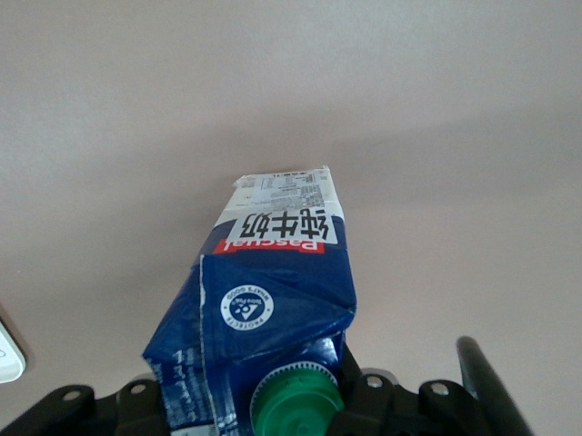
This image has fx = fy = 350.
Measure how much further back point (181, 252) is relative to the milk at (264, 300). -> 30.0 cm
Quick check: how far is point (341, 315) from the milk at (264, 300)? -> 2.8 cm
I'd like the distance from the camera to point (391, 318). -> 45.3 cm
